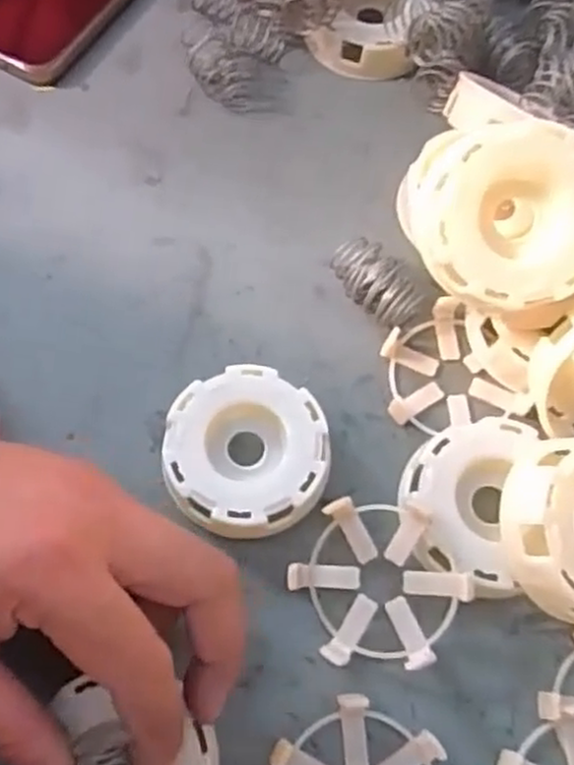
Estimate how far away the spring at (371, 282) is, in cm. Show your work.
Endpoints: (337, 248), (418, 314)
Real size ≈ 4.6 cm
Size in the image = √((418 - 337)² + (314 - 248)²) = 104 px
Focal length ≈ 730 px
Distance from the camera = focal length · real size / size in the image = 730 · 4.6 / 104 = 32.3 cm
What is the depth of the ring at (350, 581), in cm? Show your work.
Endpoints: (310, 599), (468, 599)
Real size ≈ 5.8 cm
Size in the image = 468 - 310 = 158 px
Distance from the camera = focal length · real size / size in the image = 730 · 5.8 / 158 = 26.8 cm
